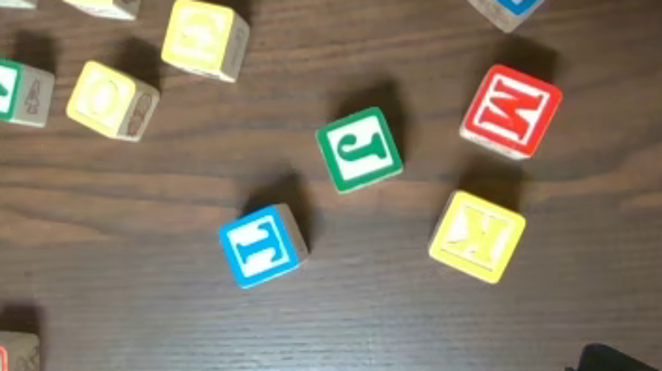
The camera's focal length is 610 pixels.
What distance is the surface at (197,216) from the camera at?
Options: 20 inches | 8 inches | 12 inches | 32 inches
-> 12 inches
What's the distance from my viewpoint to the surface at (327,120)?
Options: 25 inches | 12 inches
-> 12 inches
Could you estimate how far the surface at (239,60) is from the camera?
Options: 7 inches | 12 inches | 32 inches | 19 inches
-> 12 inches
Length of the straight line joining the surface at (197,216) and the surface at (89,118)?
Options: 5 inches | 3 inches
-> 3 inches
How far is the surface at (89,118) from me, looking through this camera?
Options: 37 inches | 20 inches | 11 inches
-> 11 inches
Can you tell how far the surface at (6,255) is from the camera?
Options: 18 inches | 13 inches | 9 inches | 6 inches
-> 13 inches
